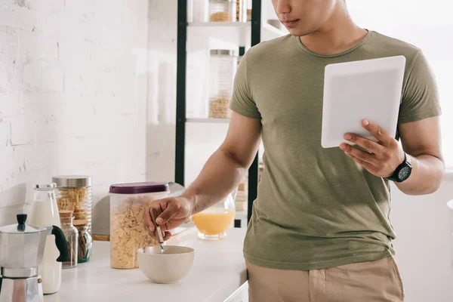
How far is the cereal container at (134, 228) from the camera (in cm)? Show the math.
Opposite edges: (137, 182), (137, 267)
True size ≈ 21.9 cm
Size in the image = 267 - 182 = 85 px
Focal length ≈ 620 px
Depth = focal length × true size / size in the image = 620 × 21.9 / 85 = 159.7 cm
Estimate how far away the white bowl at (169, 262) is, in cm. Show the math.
Opposite edges: (137, 262), (193, 262)
True size ≈ 12.4 cm
Size in the image = 193 - 137 = 56 px
Depth = focal length × true size / size in the image = 620 × 12.4 / 56 = 137.3 cm
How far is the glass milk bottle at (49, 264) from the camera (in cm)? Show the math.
Opposite edges: (39, 184), (53, 293)
True size ≈ 24.3 cm
Size in the image = √((53 - 39)² + (293 - 184)²) = 110 px
Depth = focal length × true size / size in the image = 620 × 24.3 / 110 = 137.0 cm
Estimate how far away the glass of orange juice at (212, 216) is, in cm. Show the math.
Opposite edges: (193, 223), (234, 200)
True size ≈ 15.2 cm
Size in the image = √((234 - 193)² + (223 - 200)²) = 47 px
Depth = focal length × true size / size in the image = 620 × 15.2 / 47 = 200.5 cm
